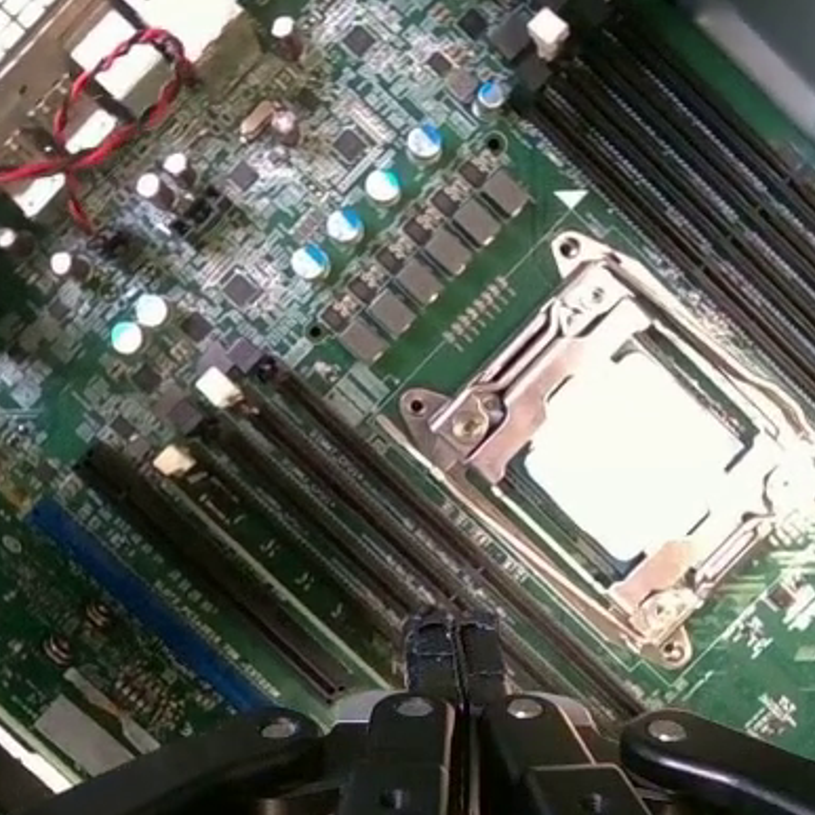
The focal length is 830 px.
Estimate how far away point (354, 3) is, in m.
0.212
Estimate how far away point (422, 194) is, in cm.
21.4
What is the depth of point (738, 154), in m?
0.211
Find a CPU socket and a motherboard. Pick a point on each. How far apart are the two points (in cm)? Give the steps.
CPU socket: at (630, 458), depth ≈ 21.1 cm
Motherboard: at (401, 338), depth ≈ 21.6 cm
Offset across the image ≈ 6.6 cm
Depth offset = 21.6 − 21.1 = 0.5 cm
Straight-line distance = √(offset across the image² + depth offset²) = √(6.6² + 0.5²) = 6.6 cm
